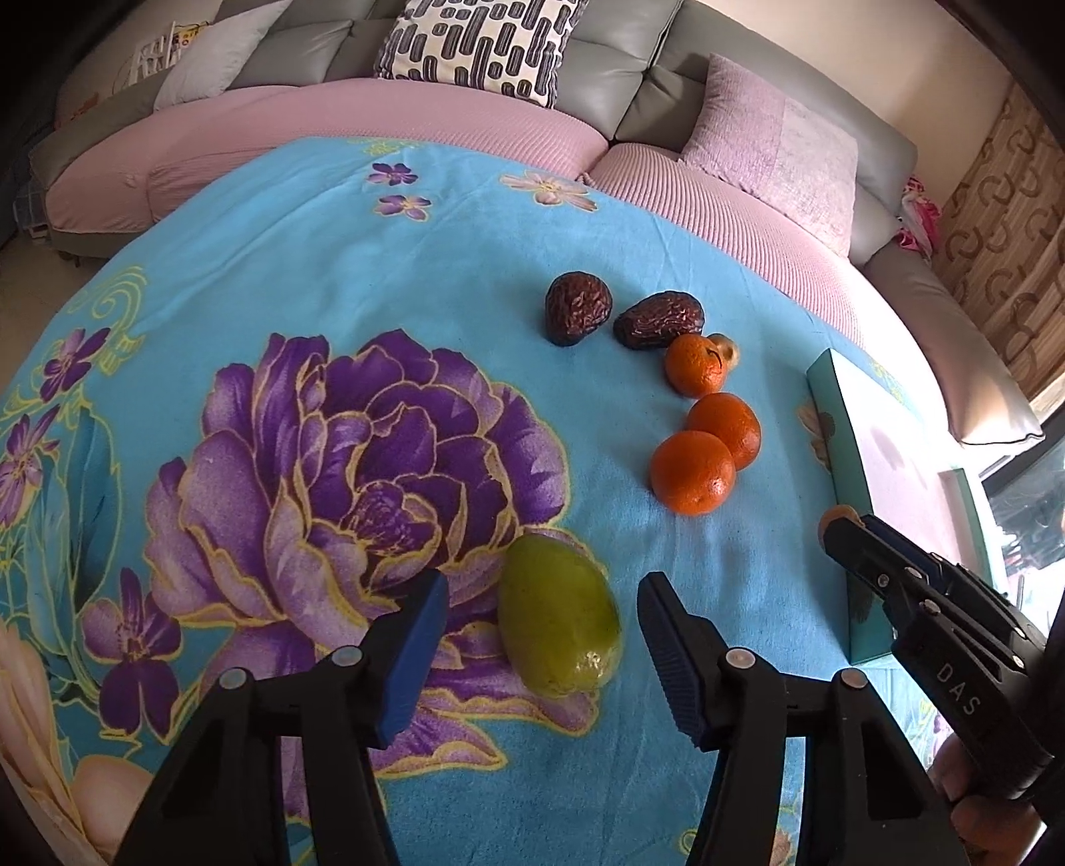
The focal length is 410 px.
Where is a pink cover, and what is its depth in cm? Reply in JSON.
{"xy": [641, 176], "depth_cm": 43.3}
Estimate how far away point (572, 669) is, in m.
0.104
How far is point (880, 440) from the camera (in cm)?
27.0
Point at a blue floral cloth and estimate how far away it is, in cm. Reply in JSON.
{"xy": [308, 395], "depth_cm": 14.2}
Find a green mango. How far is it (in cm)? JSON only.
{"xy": [560, 623], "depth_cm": 10.7}
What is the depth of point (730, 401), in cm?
17.7
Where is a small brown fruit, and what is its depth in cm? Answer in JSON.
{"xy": [578, 302], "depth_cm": 19.1}
